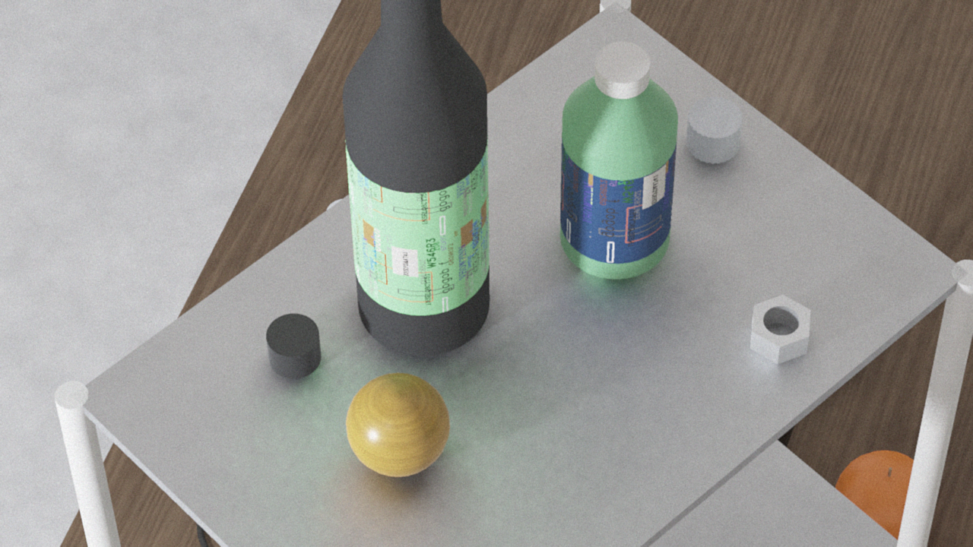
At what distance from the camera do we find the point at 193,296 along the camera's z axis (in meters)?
2.472

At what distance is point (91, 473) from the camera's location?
170.1cm

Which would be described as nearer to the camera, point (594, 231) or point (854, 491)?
point (594, 231)

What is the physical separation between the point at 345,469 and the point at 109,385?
0.147 metres

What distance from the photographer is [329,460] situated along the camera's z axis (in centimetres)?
162.3

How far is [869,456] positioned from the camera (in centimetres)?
229.3

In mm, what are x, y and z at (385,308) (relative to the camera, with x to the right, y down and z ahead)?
(-56, 19, 1637)

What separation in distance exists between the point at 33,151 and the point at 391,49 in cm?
196.0

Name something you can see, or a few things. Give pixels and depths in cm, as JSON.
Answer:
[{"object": "ball", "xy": [397, 425], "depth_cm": 157.5}, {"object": "nut", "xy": [784, 315], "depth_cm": 167.0}]

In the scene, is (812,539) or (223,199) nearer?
(812,539)

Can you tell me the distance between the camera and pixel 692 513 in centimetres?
196.5

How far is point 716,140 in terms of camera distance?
172.9 cm

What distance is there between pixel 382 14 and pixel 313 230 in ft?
0.877

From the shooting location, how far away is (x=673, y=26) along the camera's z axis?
2.647 m

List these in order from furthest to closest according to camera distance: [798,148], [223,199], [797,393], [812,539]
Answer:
[223,199] → [812,539] → [798,148] → [797,393]

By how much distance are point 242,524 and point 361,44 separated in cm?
109.4

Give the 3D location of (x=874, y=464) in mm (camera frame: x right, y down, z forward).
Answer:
(302, 149, 2282)

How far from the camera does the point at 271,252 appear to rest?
1.710 meters
